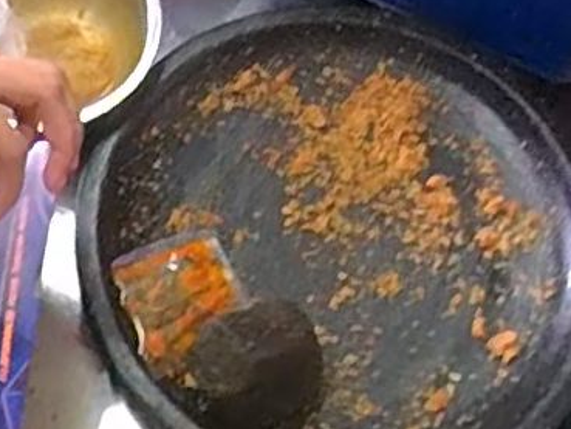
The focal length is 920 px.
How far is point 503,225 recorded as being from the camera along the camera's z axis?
0.64 meters

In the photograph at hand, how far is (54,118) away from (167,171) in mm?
199

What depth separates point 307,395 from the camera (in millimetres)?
585

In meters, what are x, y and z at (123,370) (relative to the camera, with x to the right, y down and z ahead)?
(-0.100, 0.096, 0.562)

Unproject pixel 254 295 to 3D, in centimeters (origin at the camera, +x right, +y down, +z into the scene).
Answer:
(-2.1, 5.3, 60.7)

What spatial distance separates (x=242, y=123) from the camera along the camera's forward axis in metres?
0.66

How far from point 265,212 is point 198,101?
0.09m

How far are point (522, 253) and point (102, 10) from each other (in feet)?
1.14

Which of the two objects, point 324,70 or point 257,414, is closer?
point 257,414

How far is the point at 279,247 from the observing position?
63.1 cm

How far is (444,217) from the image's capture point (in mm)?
650

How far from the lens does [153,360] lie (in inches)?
22.39

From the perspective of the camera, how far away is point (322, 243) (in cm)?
63.7

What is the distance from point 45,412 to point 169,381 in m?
0.09

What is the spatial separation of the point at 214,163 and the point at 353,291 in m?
0.13

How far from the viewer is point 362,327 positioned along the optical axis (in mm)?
612

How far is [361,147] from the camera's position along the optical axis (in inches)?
26.19

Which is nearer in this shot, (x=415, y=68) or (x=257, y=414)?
(x=257, y=414)

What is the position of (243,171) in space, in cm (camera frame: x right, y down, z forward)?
(-3.0, -3.1, 64.7)

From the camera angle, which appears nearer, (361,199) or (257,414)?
(257,414)

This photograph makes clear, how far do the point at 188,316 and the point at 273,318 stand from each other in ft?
0.19
